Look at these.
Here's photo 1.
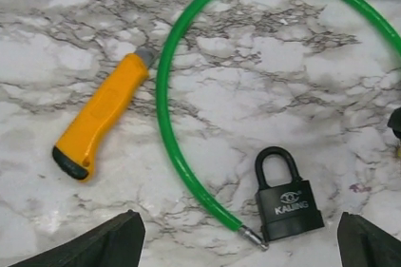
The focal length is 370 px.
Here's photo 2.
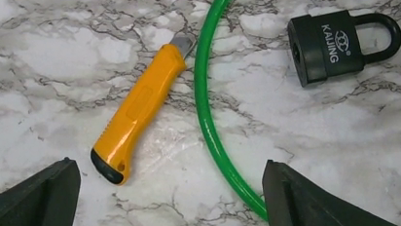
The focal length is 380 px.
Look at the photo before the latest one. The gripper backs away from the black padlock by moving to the left.
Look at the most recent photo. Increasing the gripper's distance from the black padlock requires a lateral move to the left.
